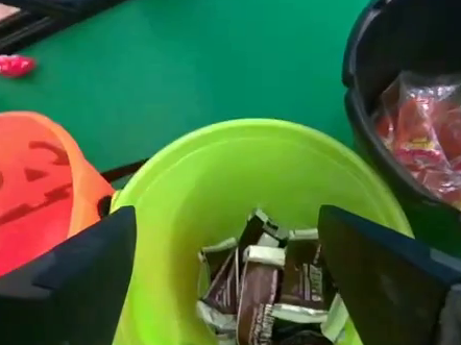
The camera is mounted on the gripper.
By how much should the gripper move forward to bring its tips level with the black bucket @ <443, 25>?
Answer:
Approx. 12.4 cm.
Left or right of the gripper: the lime green bucket @ <247, 165>?
Answer:
The answer is right.
is the gripper right of the black bucket @ <443, 25>
Answer:
No.
Along the direction of approach, how far does the lime green bucket @ <247, 165> lie ahead of the tips?
Answer:
10.2 cm along the approach axis.
